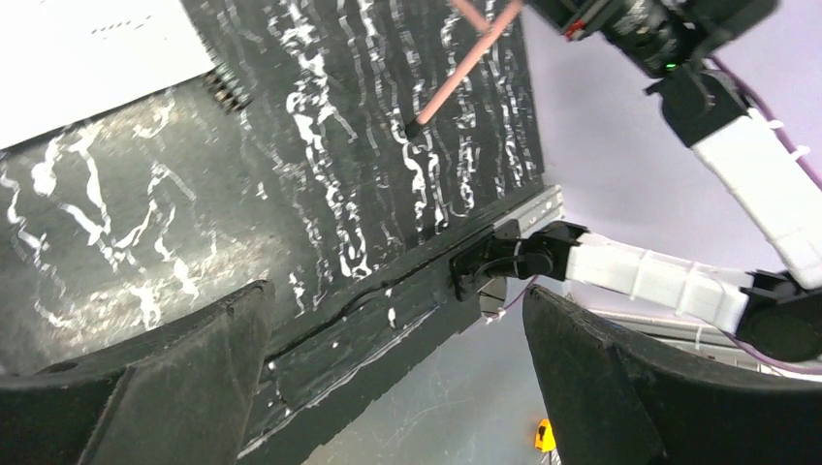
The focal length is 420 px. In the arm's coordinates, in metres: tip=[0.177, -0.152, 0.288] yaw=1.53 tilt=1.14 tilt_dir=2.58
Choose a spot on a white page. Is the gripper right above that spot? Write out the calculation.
White page: at (92, 52)
Going straight down, the gripper lands at: (149, 264)
Offset right in the image: about -0.049 m
Offset up in the image: about 0.144 m
Image right, in the arm's axes = (cos(yaw), sin(yaw)) = (cos(1.53), sin(1.53)) = (0.041, 0.999)
Image up, in the arm's axes = (-sin(yaw), cos(yaw)) = (-0.999, 0.041)
Move = offset right * image right + offset up * image up = -0.049 * (0.041, 0.999) + 0.144 * (-0.999, 0.041) = (-0.146, -0.043) m
Target = tip + move = (0.177, -0.152) + (-0.146, -0.043) = (0.031, -0.195) m
Length of the move = sqrt((-0.146)^2 + (-0.043)^2) = 0.152 m
Lined up (within 0.02 m)? 0.152 >= 0.02, so no
